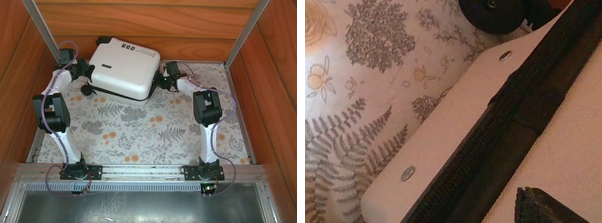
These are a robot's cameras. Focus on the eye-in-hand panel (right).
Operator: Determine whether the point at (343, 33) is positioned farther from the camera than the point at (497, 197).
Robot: Yes
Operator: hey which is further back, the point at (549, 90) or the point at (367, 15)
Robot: The point at (367, 15)
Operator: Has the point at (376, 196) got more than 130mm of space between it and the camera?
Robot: Yes
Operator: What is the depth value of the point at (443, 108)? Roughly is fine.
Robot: About 267mm
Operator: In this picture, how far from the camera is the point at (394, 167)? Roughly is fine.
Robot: About 242mm
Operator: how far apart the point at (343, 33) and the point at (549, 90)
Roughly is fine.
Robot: About 144mm
